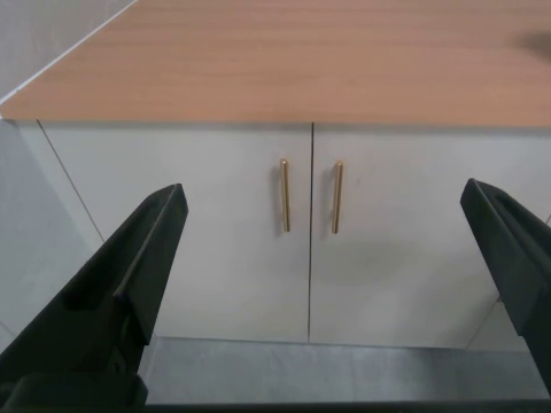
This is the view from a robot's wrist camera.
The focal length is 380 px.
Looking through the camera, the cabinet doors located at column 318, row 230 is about 67.3 centimeters away.
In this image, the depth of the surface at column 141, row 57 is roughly 65.7 centimeters.
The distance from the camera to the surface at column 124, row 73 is 60.6 centimeters.
